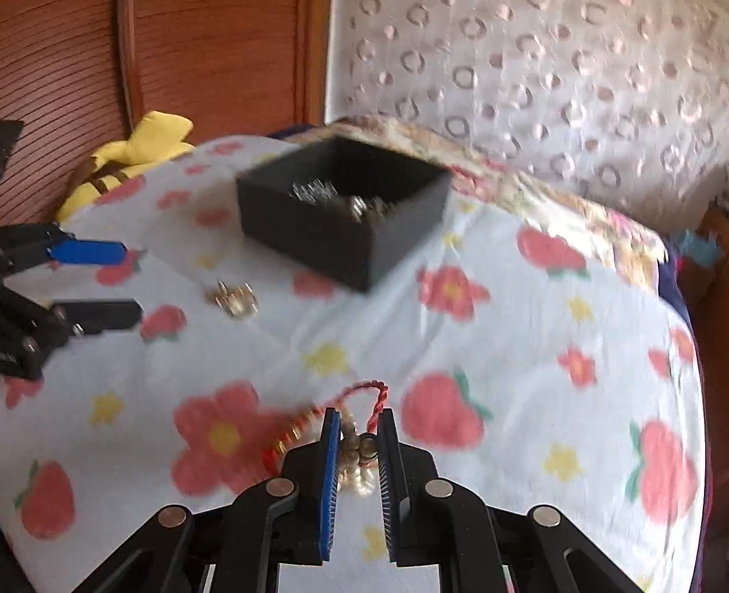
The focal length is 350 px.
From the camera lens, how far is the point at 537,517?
0.06 m

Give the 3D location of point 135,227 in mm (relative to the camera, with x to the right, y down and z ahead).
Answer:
(-229, -76, 294)

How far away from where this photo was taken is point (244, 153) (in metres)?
0.43

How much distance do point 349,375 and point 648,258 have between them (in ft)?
3.78

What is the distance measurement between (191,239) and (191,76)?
33.40 inches

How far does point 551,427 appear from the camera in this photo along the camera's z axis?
0.567 ft

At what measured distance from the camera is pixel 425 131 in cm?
133.1

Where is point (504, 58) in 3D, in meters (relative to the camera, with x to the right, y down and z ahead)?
(0.753, -1.320, 1.474)

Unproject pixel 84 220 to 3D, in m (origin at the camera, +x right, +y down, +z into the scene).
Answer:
(-0.328, -0.100, 0.308)

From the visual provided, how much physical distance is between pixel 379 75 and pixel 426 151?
110.6 centimetres

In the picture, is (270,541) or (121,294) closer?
(270,541)

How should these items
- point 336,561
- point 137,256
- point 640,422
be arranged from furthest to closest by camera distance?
point 137,256, point 640,422, point 336,561

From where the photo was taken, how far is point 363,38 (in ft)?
5.79

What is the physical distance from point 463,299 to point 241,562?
22.3 centimetres

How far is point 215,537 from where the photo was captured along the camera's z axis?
60 millimetres

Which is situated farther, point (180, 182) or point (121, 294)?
point (180, 182)

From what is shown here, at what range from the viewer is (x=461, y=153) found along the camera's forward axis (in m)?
1.25

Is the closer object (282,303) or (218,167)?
(282,303)

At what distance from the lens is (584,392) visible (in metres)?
0.19

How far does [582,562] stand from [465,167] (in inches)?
49.70

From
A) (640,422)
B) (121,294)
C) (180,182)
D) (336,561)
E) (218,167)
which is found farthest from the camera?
(218,167)

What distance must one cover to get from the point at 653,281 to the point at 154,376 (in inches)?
45.98

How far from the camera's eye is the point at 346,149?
317 mm
